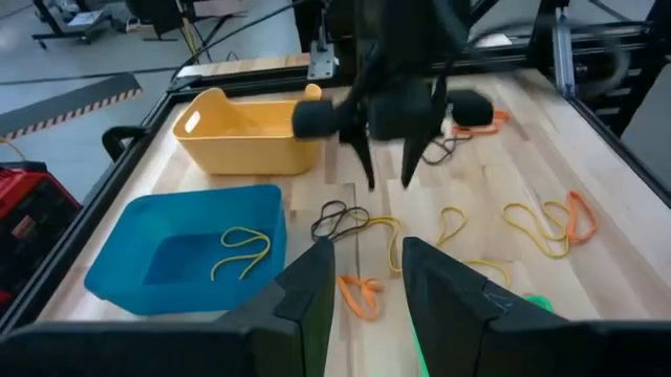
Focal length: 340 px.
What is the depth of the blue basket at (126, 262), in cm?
39.1
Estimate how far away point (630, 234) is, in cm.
37.1
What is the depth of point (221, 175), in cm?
51.7
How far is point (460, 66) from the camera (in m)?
0.651
